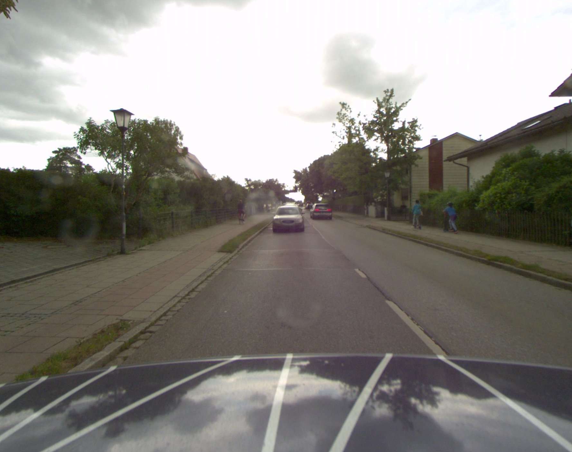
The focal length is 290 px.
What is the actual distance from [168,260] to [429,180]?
29311mm

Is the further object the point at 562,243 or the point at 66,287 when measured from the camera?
the point at 562,243

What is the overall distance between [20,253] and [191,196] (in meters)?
9.97

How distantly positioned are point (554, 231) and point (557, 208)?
2.41 ft

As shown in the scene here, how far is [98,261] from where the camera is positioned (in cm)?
833

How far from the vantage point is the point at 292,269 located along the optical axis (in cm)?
758

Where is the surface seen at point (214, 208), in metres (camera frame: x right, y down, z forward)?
(-5.07, -1.32, 20.88)

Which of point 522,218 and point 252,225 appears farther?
point 252,225

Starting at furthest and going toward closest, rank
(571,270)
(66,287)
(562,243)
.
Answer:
(562,243), (571,270), (66,287)

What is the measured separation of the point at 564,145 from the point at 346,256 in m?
12.3

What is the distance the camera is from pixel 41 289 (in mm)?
5745

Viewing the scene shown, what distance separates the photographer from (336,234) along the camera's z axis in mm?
15165

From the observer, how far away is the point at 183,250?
10173mm

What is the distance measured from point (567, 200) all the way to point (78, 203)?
1681 cm

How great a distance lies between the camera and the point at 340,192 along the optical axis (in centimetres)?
5507

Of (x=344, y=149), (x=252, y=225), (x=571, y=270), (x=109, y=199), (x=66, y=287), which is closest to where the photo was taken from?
(x=66, y=287)

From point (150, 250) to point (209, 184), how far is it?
13183 mm

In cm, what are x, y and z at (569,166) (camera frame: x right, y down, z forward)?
(1071, -226, 1083)

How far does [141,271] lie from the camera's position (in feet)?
24.0

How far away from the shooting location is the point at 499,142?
1581cm

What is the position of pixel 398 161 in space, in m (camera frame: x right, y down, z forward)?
(11.53, -6.61, 29.53)

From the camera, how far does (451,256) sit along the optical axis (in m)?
8.71

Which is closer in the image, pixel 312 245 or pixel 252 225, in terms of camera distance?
pixel 312 245
